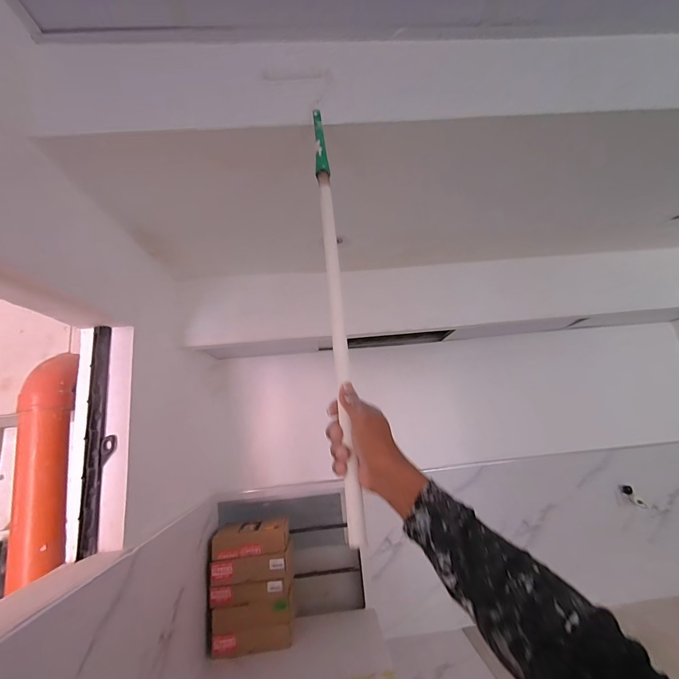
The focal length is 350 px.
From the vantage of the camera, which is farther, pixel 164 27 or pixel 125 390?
pixel 125 390

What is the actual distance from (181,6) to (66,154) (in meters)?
0.395

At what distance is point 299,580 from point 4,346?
1390 millimetres

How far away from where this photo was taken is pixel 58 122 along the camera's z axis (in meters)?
0.683

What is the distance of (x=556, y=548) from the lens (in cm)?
163.9

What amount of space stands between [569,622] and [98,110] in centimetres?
108.6

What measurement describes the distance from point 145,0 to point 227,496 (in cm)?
157.3

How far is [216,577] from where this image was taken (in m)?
1.281

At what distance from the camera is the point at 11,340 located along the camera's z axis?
1.119m

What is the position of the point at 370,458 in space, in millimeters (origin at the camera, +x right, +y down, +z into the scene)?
(34, 131, 382)

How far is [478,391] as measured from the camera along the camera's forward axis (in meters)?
1.825

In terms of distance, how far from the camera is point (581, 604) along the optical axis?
11.21 inches

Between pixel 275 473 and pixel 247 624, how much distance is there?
0.525 meters

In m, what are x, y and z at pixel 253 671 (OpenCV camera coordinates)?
(-0.282, 1.094, 1.142)

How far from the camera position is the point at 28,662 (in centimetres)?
52.1

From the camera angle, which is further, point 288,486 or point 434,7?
point 288,486

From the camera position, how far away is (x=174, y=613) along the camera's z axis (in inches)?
40.12

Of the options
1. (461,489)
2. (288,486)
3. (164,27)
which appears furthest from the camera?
(461,489)

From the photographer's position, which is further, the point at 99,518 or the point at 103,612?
the point at 99,518

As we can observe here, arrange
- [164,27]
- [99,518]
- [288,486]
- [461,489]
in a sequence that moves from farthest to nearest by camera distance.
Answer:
[461,489] → [288,486] → [99,518] → [164,27]

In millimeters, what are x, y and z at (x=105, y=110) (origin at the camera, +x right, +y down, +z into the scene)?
(-499, -487, 737)

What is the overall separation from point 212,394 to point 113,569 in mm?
789

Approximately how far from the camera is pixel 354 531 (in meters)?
0.385
